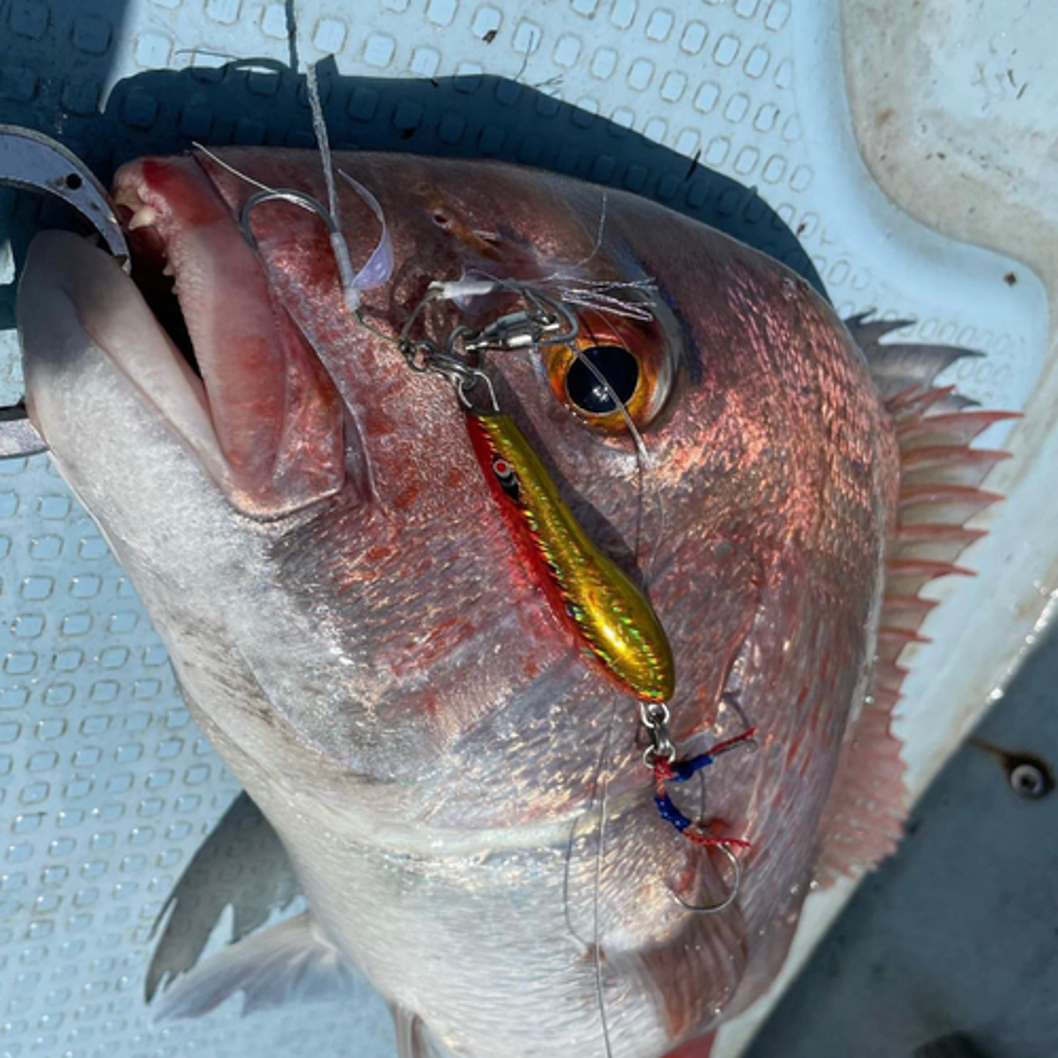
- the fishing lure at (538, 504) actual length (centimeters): 16.5
